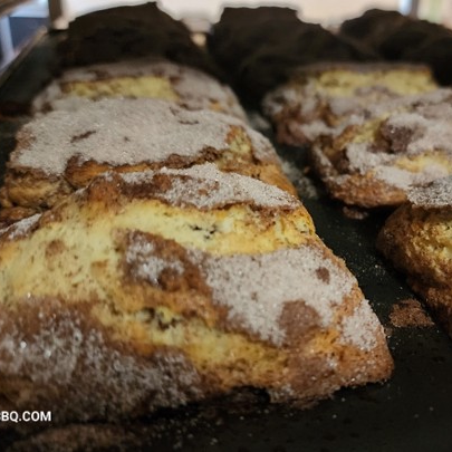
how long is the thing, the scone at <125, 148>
Approximately 10.0 cm.
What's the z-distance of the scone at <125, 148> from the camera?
Approximately 31.8 cm.
